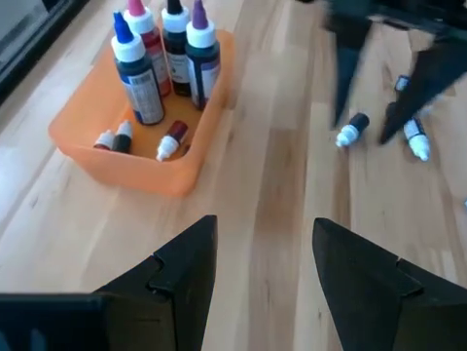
Operator: Is the orange tray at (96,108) or the dark bottle at (202,45) nearer my end effector?
Robot: the dark bottle
Operator: Sideways move to line up with the white cap at (176,20), please. (Unit: centimeters)
Robot: left 7.5 centimeters
Operator: gripper pushed 45 centimeters where it points... still short of the white cap at (176,20)?
Robot: no
Operator: Tell me the up/down offset of the white cap at (176,20) relative to the end effector's line of sight in the wrist image. (Unit: centimeters)
Robot: up 9.5 centimeters
